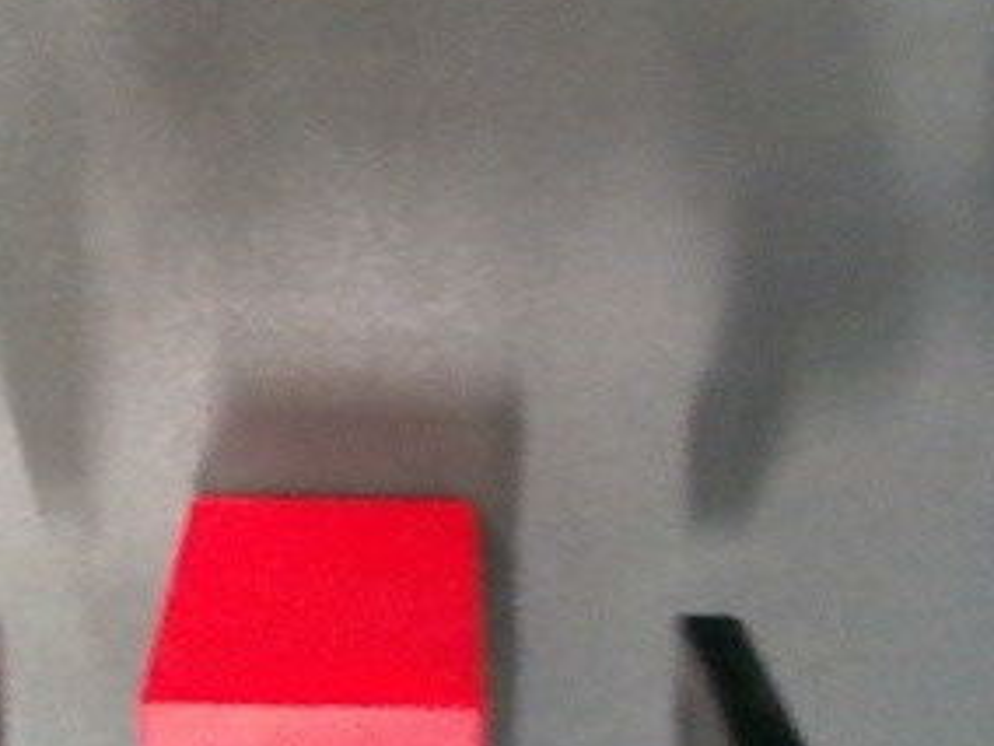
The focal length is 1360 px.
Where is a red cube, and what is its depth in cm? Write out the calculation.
Location: (313, 670)
Endpoints: (141, 721), (481, 721)
Apparent size = 481 - 141 = 340 px
True size ≈ 3.3 cm
Distance from the camera = focal length * true size / apparent size = 1360 * 3.3 / 340 = 13.2 cm
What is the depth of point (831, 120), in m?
0.14
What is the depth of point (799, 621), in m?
0.17
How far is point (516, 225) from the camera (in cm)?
15.1
